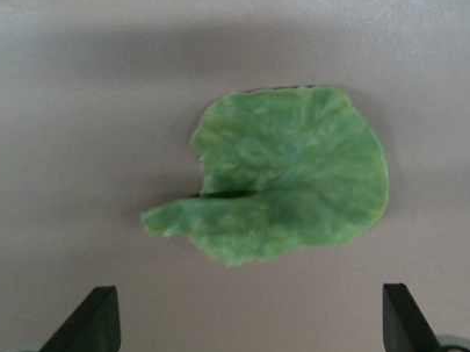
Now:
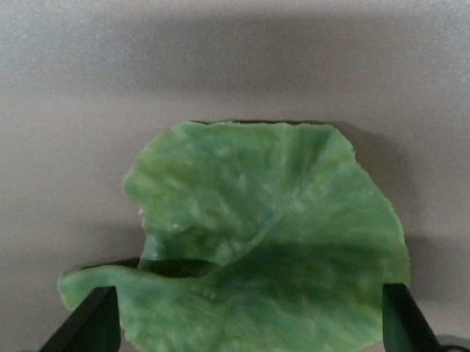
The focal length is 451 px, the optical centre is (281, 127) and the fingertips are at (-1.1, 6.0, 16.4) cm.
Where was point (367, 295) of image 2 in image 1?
[361, 198]
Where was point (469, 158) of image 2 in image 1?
[421, 102]
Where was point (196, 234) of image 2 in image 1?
[242, 170]
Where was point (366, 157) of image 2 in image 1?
[357, 104]
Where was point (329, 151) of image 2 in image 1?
[333, 102]
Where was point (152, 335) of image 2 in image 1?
[217, 243]
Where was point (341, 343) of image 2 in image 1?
[347, 231]
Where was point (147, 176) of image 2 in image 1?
[209, 130]
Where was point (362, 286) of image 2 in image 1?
[358, 192]
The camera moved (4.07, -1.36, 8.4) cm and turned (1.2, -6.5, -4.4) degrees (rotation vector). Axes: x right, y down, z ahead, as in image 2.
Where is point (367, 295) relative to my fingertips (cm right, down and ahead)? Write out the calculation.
In image 1: (361, 198)
Lens distortion: small
Without the rotation = (361, 198) rotated by (-1.2, 6.5, 4.4) degrees = (409, 218)
Disparity in y = 218 - 295 = -77 px
Pixels from centre = 218 - 127 = 91 px
Depth = (focal length · move down - pixels from centre · move ahead) / disparity = (451 · (-1.36) - 91 · 8.4) / (-77) = (-613.36 - 764.4) / (-77) = -1377.76 / (-77) = 17.9 cm
Right of the camera = (x - centre x) · depth / focal length = (367 - 281) · 17.9 / 451 = 3.4 cm
Down from the camera = (y - centre y) · depth / focal length = (295 - 127) · 17.9 / 451 = 6.7 cm
Offset = (right, down, depth) - fingertips = (3.4, 6.7, 17.9) - (-1.1, 6.0, 16.4) = (4.5, 0.7, 1.5) cm
Between the fingers? maybe
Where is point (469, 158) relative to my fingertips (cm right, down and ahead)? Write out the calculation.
In image 1: (421, 102)
Lens distortion: small
Without the rotation = (421, 102) rotated by (-1.2, 6.5, 4.4) degrees = (480, 124)
Disparity in y = 124 - 158 = -34 px
Pixels from centre = 124 - 127 = -3 px
Depth = (focal length · move down - pixels from centre · move ahead) / disparity = (451 · (-1.36) - (-3) · 8.4) / (-34) = (-613.36 - (-25.2)) / (-34) = -588.16 / (-34) = 17.3 cm
Right of the camera = (x - centre x) · depth / focal length = (469 - 281) · 17.3 / 451 = 7.2 cm
Down from the camera = (y - centre y) · depth / focal length = (158 - 127) · 17.3 / 451 = 1.2 cm
Offset = (right, down, depth) - fingertips = (7.2, 1.2, 17.3) - (-1.1, 6.0, 16.4) = (8.3, -4.8, 0.9) cm
Between the fingers? no
